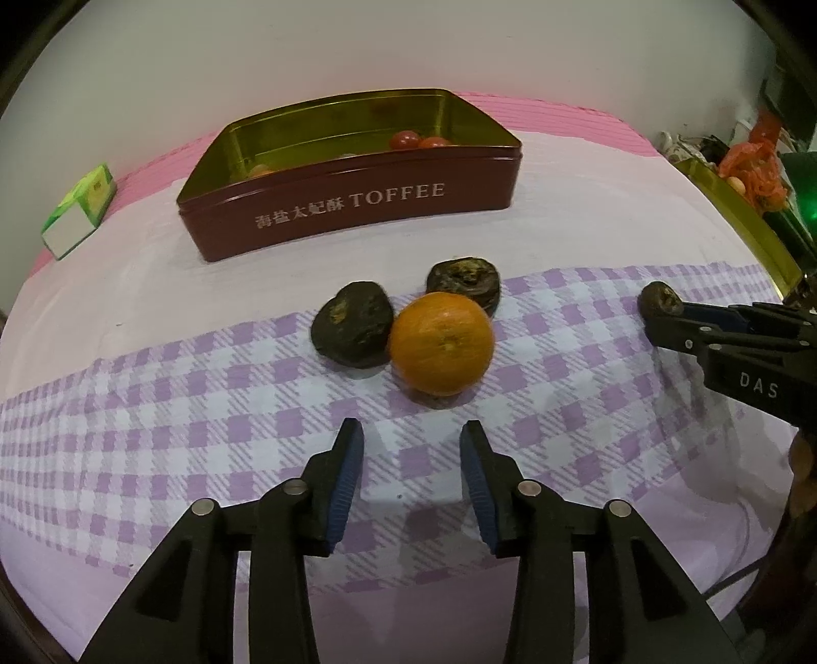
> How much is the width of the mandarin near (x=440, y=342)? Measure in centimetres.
4.0
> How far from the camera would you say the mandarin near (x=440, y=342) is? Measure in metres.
0.113
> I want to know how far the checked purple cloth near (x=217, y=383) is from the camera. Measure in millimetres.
136
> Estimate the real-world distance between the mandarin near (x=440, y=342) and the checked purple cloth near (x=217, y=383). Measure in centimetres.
11.2
